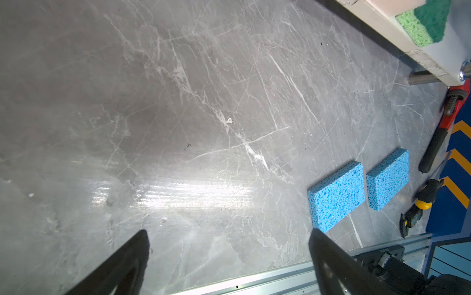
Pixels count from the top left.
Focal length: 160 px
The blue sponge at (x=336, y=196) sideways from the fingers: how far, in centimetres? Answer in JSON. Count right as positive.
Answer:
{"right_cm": 17.4}
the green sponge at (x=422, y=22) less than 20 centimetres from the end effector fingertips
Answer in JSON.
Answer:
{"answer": false}
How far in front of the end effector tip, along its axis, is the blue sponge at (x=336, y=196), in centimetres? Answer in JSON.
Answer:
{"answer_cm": 14.3}
